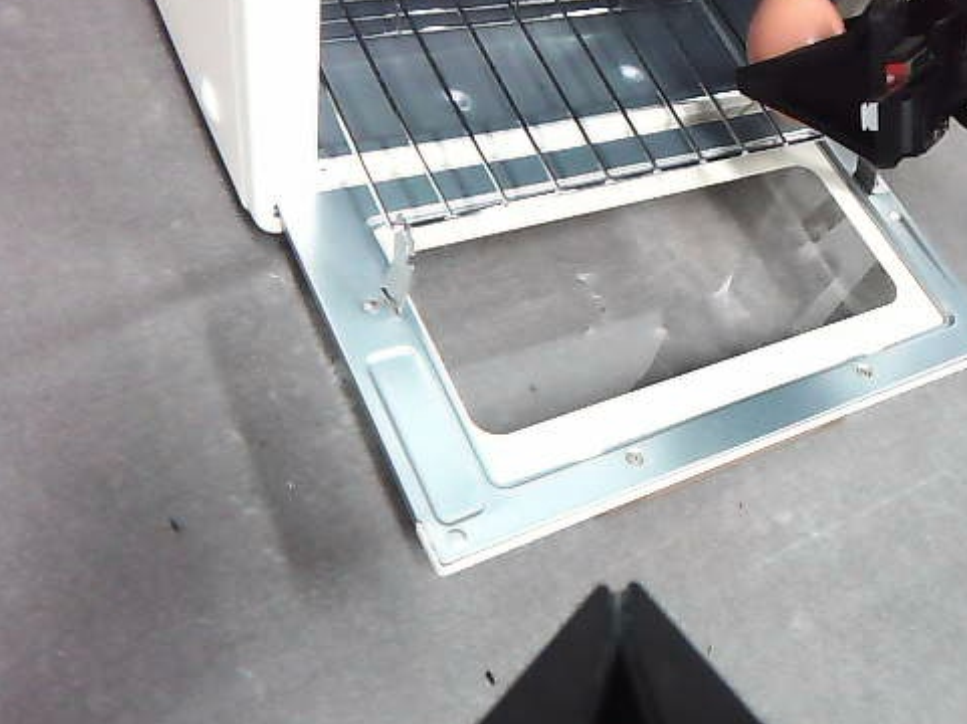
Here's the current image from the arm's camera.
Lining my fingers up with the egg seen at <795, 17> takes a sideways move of 8cm right.
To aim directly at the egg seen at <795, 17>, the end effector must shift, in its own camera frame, up.
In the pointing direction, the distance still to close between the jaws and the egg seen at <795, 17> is 34cm.
